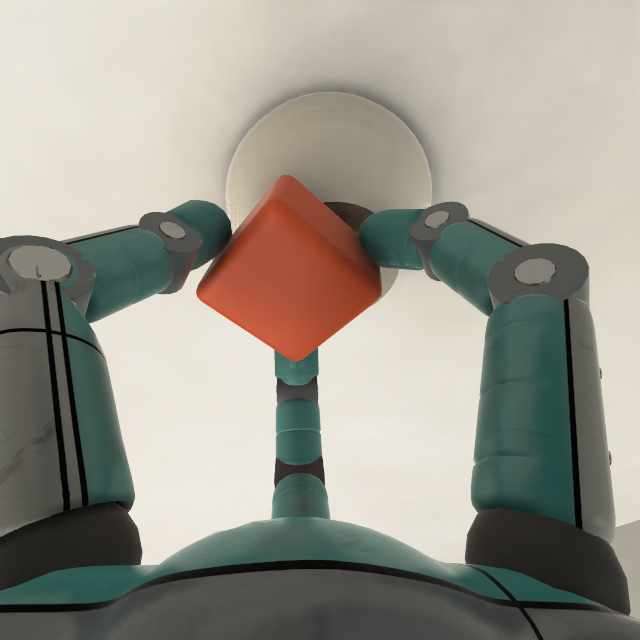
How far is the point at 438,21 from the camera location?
0.470 ft

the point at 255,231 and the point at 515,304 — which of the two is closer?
the point at 515,304

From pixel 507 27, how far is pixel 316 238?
131mm

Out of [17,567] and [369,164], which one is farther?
[369,164]

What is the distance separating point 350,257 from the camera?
0.342ft

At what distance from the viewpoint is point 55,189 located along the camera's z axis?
0.611 feet

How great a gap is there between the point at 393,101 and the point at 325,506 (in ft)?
0.55

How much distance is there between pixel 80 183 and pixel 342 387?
0.731 feet

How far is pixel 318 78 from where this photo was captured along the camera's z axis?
155mm

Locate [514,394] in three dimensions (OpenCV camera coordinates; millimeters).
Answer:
(31, 12, 58)

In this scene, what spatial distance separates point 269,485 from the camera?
42.4cm

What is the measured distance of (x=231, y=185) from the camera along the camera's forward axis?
0.17 meters

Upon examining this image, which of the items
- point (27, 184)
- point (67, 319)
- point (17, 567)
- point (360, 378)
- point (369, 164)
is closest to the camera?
point (17, 567)

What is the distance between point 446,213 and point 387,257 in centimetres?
2.1

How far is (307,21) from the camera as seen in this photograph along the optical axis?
0.468 feet

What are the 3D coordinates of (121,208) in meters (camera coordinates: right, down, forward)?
(-0.107, -0.060, 0.194)

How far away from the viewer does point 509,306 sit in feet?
0.23

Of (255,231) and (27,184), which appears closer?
(255,231)

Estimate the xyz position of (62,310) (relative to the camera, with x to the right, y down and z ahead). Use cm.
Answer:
(-4.5, -0.2, 6.3)

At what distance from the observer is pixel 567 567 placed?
0.04m

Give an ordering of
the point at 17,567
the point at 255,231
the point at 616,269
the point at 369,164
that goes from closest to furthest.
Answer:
the point at 17,567, the point at 255,231, the point at 369,164, the point at 616,269

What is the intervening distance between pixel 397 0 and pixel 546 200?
0.12 metres
